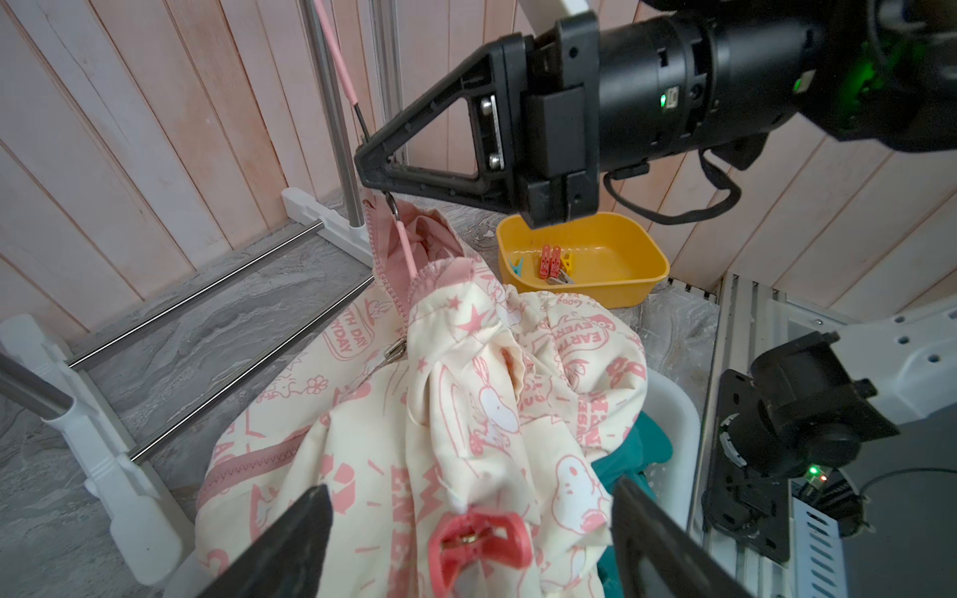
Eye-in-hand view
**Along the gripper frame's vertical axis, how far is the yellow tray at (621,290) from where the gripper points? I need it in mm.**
Down by 107mm

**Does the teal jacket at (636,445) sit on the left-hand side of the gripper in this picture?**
No

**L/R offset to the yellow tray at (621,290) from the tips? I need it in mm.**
Right by 212mm

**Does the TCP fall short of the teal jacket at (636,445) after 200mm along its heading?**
No

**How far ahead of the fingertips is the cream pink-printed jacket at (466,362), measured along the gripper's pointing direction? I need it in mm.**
72mm

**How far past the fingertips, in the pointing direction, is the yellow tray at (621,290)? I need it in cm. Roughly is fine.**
37cm

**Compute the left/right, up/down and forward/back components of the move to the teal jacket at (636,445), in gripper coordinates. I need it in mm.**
Right by 125mm, down by 113mm, forward by 117mm

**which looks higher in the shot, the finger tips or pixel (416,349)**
Pixel (416,349)

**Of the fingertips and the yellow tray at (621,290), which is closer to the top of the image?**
The yellow tray at (621,290)

